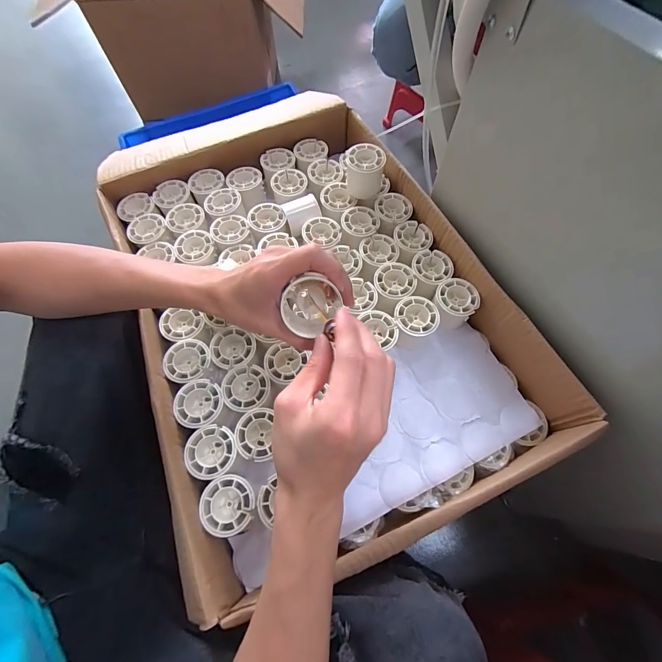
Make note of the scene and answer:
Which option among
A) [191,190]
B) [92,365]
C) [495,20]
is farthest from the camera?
[191,190]

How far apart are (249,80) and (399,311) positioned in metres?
1.309

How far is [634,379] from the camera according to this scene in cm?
36.5

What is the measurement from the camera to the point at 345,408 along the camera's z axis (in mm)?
207

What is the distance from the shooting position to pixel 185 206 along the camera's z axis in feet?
1.664

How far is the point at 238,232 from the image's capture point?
0.481 m

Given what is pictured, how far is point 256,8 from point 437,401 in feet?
4.109

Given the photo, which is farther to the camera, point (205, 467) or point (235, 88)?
point (235, 88)

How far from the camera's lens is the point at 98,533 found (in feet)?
1.266

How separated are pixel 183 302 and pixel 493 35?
15.12 inches

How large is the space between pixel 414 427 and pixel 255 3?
1269 millimetres

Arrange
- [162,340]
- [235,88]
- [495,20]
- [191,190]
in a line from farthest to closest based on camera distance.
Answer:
[235,88] → [191,190] → [162,340] → [495,20]

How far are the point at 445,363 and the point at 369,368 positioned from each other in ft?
0.870

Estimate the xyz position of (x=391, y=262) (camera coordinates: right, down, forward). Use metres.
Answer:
(0.082, -0.093, 0.464)

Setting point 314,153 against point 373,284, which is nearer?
point 373,284

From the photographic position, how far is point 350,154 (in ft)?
1.569

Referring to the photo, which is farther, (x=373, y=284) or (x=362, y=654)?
(x=373, y=284)

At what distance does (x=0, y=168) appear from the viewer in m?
1.616

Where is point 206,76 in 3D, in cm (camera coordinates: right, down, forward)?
(-46.4, -94.6, 125.6)

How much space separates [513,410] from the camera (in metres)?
0.426

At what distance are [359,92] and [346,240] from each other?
1.199 m

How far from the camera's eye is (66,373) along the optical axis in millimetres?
376

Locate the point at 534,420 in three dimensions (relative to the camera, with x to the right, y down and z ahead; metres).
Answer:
(0.251, 0.110, 0.421)
